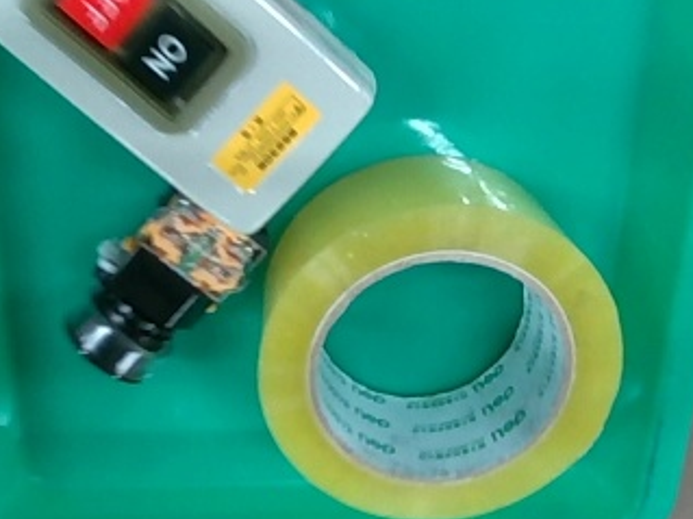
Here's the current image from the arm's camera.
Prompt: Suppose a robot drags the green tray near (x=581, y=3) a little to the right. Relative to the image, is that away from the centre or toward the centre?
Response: Away from the centre.

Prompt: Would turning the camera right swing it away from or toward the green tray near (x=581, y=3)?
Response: Toward.

